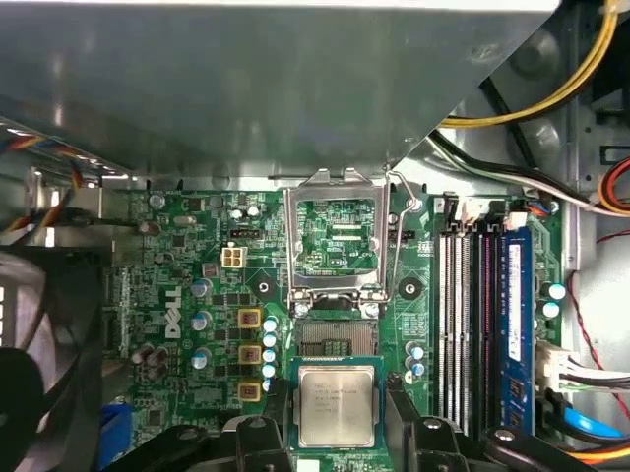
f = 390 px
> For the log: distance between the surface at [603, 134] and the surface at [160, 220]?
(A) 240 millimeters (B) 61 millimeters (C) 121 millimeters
A
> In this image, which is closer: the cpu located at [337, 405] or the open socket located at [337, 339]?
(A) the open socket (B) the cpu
B
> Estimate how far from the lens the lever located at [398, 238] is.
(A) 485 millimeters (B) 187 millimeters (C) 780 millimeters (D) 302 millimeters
B
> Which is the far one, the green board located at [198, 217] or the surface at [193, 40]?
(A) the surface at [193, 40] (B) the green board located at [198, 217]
B
